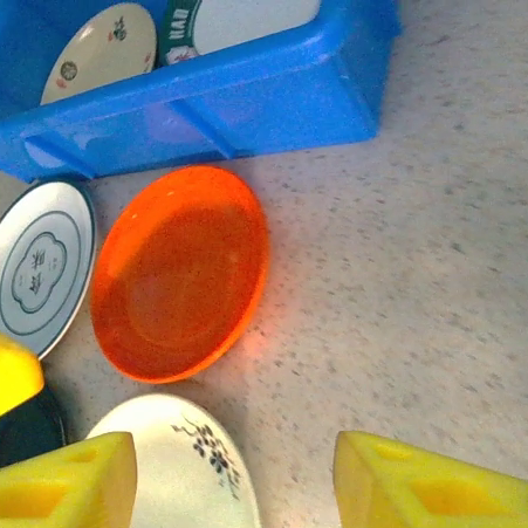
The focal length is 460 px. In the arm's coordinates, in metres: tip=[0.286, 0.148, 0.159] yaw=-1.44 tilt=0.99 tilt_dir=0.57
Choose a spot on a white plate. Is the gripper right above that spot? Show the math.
White plate: at (33, 264)
Where the gripper would land: (411, 465)
Gap right in the picture ≈ -0.308 m
Gap up in the picture ≈ 0.181 m
Picture right, in the arm's axes = (cos(yaw), sin(yaw)) = (cos(-1.44), sin(-1.44)) = (0.130, -0.991)
Picture up, in the arm's axes = (-sin(yaw), cos(yaw)) = (0.991, 0.130)
Move = gap right × picture right + gap up × picture up = -0.308 × (0.130, -0.991) + 0.181 × (0.991, 0.130) = (0.139, 0.329) m
Goal = tip + move = (0.286, 0.148) + (0.139, 0.329) = (0.425, 0.477) m
Length of the move = √(0.139² + 0.329²) = 0.357 m
Lined up (within 0.02 m)? 0.357 ≥ 0.02, so no
